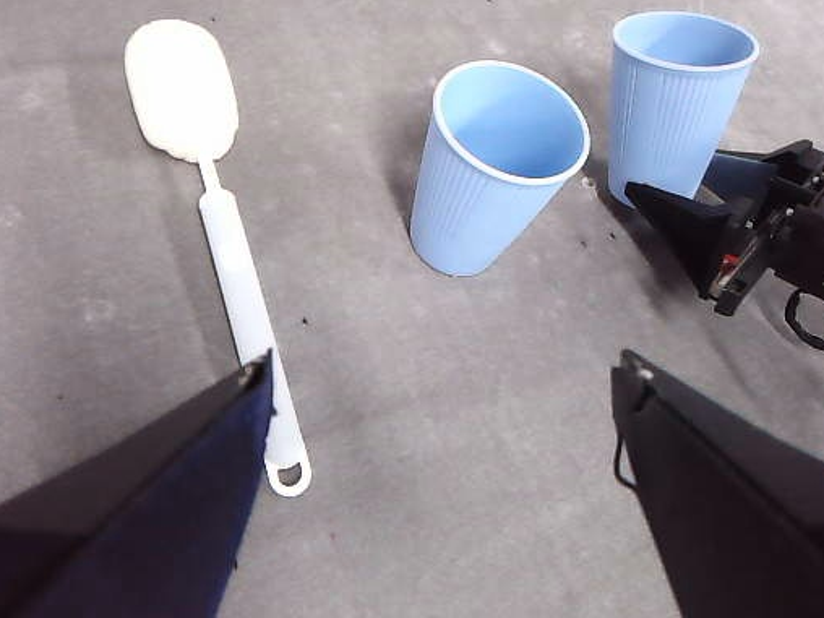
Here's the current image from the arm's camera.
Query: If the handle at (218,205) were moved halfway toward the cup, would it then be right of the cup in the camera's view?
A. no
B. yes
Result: A. no
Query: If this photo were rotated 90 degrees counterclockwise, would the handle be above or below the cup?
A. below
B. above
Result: A. below
